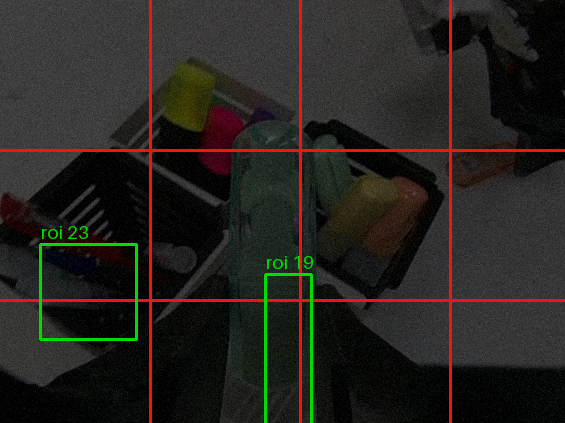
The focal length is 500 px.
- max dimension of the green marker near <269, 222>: 79 mm
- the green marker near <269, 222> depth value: 132 mm
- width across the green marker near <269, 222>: 24 mm
